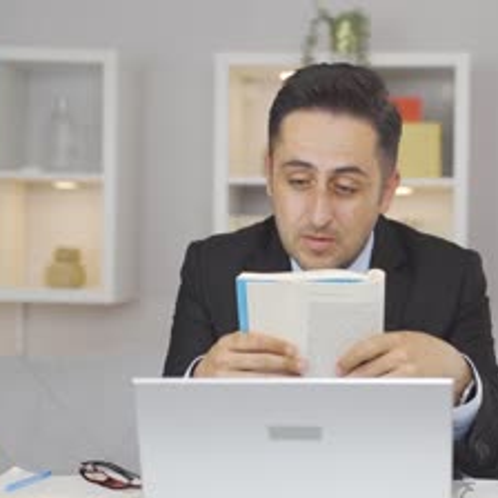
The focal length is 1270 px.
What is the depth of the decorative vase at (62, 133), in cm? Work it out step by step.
Edge pixels: (64, 96), (61, 171)
Physical size across the view ≈ 24.7 cm
Apparent size = √((64 − 61)² + (171 − 96)²) = 75 px
Distance = focal length × physical size ÷ apparent size = 1270 × 24.7 ÷ 75 = 418.3 cm
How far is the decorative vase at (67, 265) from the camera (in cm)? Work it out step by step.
Edge pixels: (65, 246), (65, 288)
Physical size across the view ≈ 13.7 cm
Apparent size = 288 − 246 = 42 px
Distance = focal length × physical size ÷ apparent size = 1270 × 13.7 ÷ 42 = 414.3 cm
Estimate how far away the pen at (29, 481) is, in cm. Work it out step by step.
Edge pixels: (2, 490), (49, 471)
Physical size across the view ≈ 7.6 cm
Apparent size = √((49 − 2)² + (490 − 471)²) = 51 px
Distance = focal length × physical size ÷ apparent size = 1270 × 7.6 ÷ 51 = 189.3 cm
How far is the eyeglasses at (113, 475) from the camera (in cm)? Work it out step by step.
Edge pixels: (78, 467), (140, 484)
Physical size across the view ≈ 10.0 cm
Apparent size = √((140 − 78)² + (484 − 467)²) = 64 px
Distance = focal length × physical size ÷ apparent size = 1270 × 10.0 ÷ 64 = 198.4 cm
